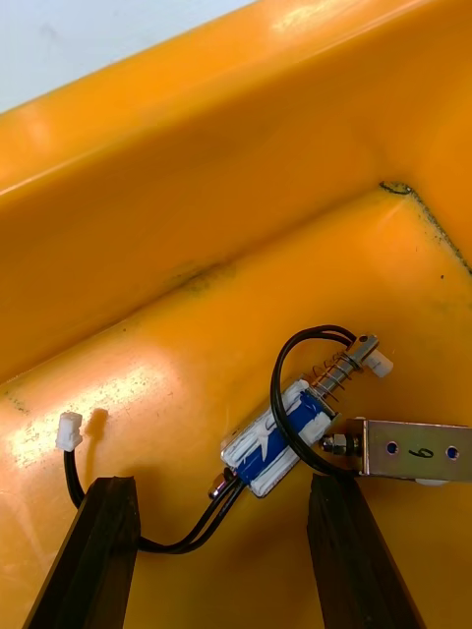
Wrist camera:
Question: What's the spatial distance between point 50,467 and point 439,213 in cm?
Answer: 14 cm

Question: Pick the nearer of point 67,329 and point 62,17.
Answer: point 67,329

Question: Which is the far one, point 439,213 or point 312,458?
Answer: point 439,213

